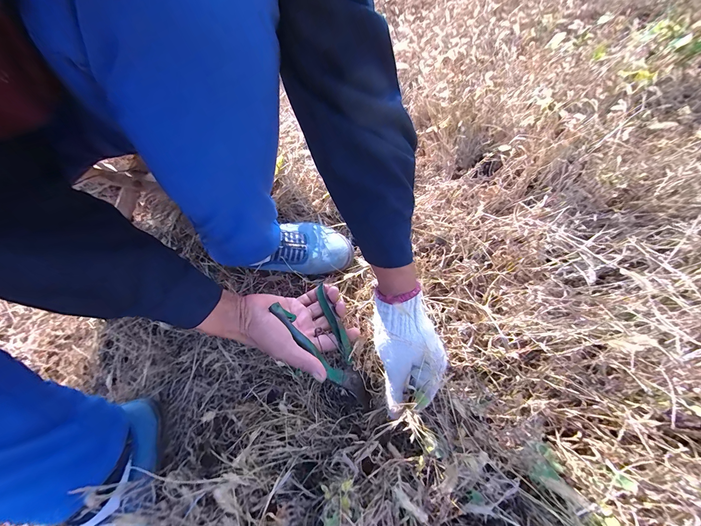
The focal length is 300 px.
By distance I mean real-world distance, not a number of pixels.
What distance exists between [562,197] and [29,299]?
2.269 ft

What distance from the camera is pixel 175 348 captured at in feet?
1.493

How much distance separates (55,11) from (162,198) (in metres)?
0.503

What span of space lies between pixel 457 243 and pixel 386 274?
0.707 ft

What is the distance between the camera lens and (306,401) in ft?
1.237

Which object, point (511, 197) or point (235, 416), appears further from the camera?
point (511, 197)

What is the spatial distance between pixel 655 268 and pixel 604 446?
0.254 m

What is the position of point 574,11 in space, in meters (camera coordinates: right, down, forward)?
(0.686, -0.770, 0.908)

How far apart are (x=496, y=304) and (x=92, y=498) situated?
503 millimetres

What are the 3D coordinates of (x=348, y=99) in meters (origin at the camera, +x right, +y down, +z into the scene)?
(-0.001, -0.137, 0.249)

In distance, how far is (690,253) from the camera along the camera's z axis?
0.404 metres

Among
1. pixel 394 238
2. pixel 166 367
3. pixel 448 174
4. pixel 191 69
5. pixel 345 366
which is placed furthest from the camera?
pixel 448 174

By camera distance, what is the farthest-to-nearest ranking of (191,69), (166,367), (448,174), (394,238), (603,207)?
(448,174) > (603,207) > (166,367) > (394,238) > (191,69)

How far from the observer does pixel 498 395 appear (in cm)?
38.4

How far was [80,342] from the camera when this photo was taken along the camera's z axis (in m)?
0.468

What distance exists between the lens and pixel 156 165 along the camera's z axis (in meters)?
0.239

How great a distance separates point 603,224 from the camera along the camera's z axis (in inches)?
19.01

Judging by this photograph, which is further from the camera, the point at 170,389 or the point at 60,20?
the point at 170,389

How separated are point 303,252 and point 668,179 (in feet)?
1.901

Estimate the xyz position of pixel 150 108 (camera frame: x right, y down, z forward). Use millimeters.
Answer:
(-138, -106, 205)

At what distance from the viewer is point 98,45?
0.153 meters

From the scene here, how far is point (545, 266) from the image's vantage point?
0.444 metres
